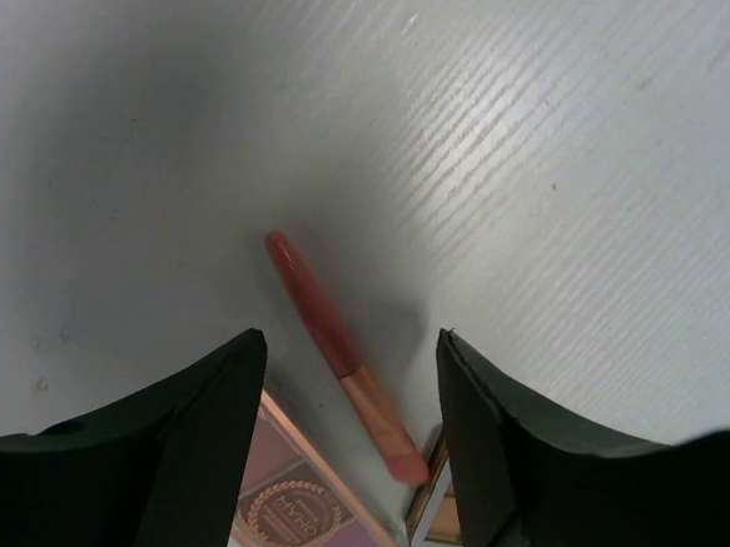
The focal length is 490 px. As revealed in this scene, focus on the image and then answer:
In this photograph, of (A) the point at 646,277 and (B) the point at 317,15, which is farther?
(A) the point at 646,277

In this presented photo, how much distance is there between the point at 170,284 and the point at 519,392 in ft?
0.353

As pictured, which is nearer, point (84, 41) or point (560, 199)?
point (84, 41)

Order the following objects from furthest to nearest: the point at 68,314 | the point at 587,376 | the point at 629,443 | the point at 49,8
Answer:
the point at 587,376 → the point at 68,314 → the point at 49,8 → the point at 629,443

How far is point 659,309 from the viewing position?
0.167 metres

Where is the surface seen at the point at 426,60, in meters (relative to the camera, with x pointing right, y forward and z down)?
(0.017, 0.137, -0.059)

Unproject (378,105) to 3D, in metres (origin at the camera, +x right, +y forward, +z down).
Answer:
(0.004, 0.139, -0.047)

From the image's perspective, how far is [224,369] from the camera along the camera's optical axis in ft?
0.356

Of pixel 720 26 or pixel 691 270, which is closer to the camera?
pixel 720 26

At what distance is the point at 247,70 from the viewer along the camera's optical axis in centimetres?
13.4

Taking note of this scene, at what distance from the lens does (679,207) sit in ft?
0.512

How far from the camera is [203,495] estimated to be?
3.69 inches

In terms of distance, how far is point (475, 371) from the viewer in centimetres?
10.7

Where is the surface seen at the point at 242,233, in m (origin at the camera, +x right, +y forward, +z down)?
(-0.037, 0.148, -0.012)

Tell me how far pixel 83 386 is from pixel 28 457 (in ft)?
0.426

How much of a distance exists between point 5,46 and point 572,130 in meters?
0.157

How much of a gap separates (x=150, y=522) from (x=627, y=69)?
16.1 cm

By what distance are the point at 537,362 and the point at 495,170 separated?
2.72 inches

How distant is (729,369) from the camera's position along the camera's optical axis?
0.583ft

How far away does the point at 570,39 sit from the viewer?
0.138 meters

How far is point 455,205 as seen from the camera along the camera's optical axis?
150 millimetres

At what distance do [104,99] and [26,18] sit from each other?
0.082ft

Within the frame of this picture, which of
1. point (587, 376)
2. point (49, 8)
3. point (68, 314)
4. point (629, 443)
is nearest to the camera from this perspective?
point (629, 443)
